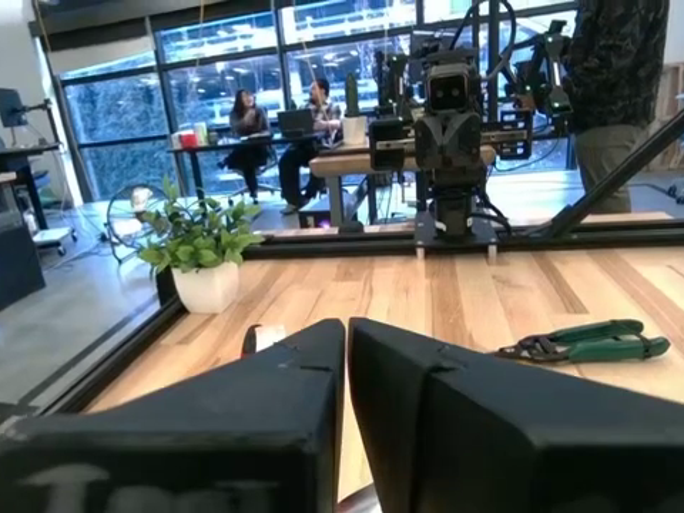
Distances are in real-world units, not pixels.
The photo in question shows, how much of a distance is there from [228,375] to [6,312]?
365.8 centimetres

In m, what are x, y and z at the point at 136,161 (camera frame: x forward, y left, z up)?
(4.630, 2.138, 0.983)

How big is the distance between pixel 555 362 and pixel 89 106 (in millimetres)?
5206

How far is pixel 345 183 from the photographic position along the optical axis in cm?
230.3

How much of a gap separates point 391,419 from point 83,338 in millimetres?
2870

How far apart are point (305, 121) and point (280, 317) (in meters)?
3.967

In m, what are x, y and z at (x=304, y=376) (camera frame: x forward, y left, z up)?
(0.060, 0.005, -0.016)

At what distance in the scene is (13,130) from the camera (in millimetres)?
3820

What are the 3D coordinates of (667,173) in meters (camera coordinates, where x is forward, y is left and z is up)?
(4.078, -2.718, 0.697)

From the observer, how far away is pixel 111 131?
457.1cm

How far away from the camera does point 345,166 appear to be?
2032mm

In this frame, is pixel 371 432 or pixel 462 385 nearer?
pixel 462 385

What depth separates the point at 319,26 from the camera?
421.5 centimetres

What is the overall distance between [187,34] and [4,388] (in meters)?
3.571

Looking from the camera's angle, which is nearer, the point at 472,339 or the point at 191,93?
the point at 472,339

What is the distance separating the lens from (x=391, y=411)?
77mm

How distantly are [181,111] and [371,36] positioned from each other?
77.10 inches

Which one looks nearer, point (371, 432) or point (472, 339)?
point (371, 432)

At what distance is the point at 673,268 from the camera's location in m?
0.625

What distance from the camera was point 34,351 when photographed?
2388 mm

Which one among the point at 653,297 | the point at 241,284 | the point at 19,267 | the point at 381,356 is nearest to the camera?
the point at 381,356

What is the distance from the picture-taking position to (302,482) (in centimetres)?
3.7

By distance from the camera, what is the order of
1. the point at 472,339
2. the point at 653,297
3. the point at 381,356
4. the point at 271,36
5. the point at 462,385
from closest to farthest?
1. the point at 462,385
2. the point at 381,356
3. the point at 472,339
4. the point at 653,297
5. the point at 271,36
